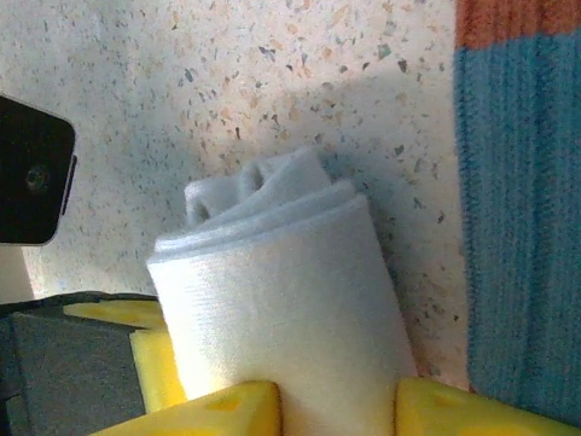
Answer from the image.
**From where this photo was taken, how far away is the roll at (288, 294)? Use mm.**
That's 83 mm.

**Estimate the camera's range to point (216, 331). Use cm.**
I'd estimate 8.7 cm.

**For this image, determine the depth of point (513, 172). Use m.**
Around 0.067 m.

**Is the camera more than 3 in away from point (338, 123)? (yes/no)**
yes

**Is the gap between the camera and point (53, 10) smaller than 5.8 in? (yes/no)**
no

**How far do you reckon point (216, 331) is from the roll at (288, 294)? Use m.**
Roughly 0.015 m in a straight line.

